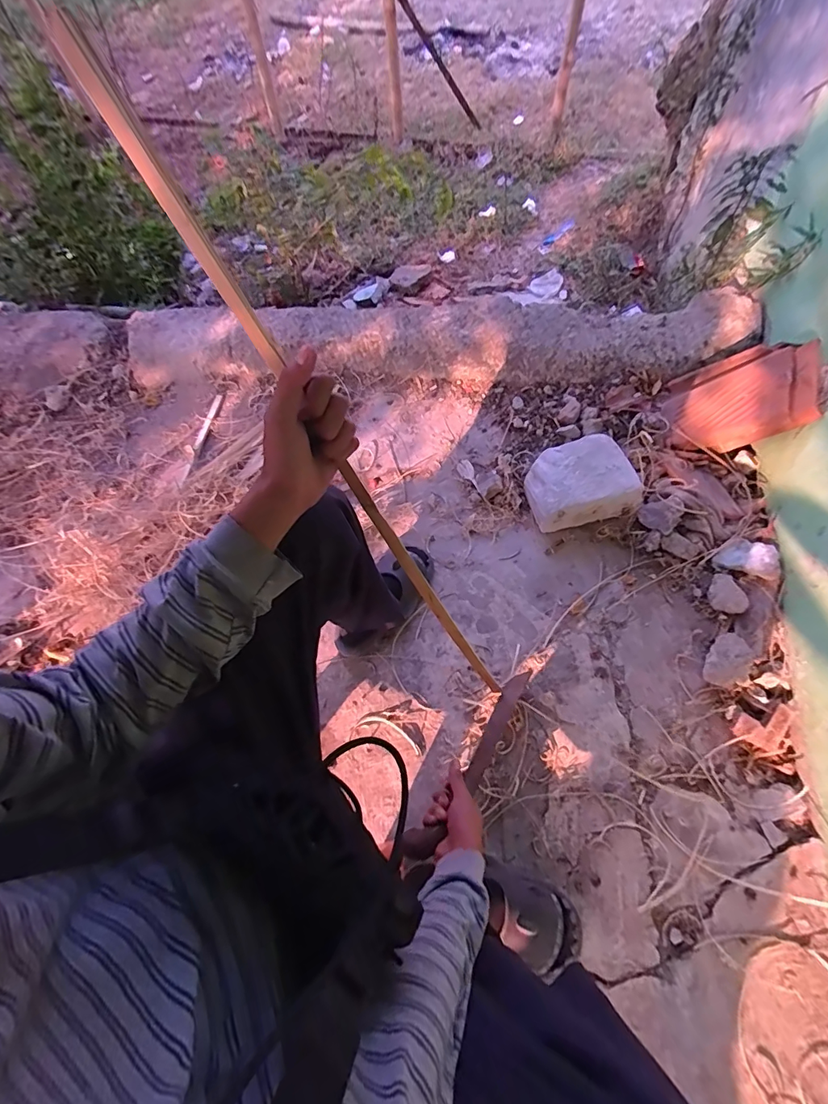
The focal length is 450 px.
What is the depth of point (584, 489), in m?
1.013
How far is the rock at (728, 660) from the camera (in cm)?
87.5
